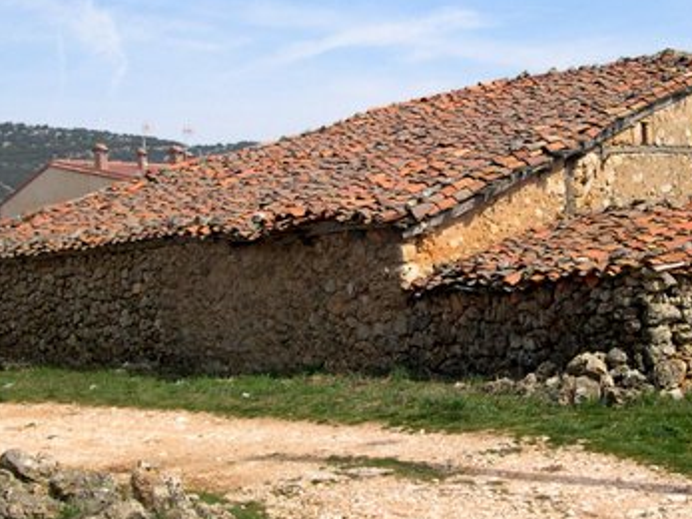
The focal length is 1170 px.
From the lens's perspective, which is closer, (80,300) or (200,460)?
(200,460)

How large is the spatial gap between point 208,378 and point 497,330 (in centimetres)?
479

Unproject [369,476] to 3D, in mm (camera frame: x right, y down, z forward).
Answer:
(192, 1708, 9290)

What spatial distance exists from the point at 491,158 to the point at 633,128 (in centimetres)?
257

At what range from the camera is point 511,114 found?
62.6 feet

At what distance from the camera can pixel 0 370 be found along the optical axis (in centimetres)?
2024

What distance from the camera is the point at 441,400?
1210 centimetres

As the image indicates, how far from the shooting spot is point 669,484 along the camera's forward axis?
27.1 feet

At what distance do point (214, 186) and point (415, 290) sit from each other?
788 cm

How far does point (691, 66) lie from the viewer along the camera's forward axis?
18258mm

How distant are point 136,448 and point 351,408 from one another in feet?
7.64

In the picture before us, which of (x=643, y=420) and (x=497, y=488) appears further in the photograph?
(x=643, y=420)

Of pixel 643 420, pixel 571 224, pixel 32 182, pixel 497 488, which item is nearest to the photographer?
pixel 497 488

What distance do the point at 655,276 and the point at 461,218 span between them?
403 cm

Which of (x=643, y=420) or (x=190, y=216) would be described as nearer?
(x=643, y=420)

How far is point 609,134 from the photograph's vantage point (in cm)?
1679

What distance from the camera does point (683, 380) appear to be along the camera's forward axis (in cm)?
1173

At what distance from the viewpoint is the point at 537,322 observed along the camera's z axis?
13303 mm

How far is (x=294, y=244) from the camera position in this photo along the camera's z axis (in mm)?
16574

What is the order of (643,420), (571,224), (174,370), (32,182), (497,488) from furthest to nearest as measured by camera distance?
(32,182), (174,370), (571,224), (643,420), (497,488)

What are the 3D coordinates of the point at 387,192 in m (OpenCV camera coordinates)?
(0.57, -0.91, 15.90)

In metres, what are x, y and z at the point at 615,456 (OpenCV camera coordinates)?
(2.15, 1.58, 9.24)

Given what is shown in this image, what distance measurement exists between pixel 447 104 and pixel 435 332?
332 inches
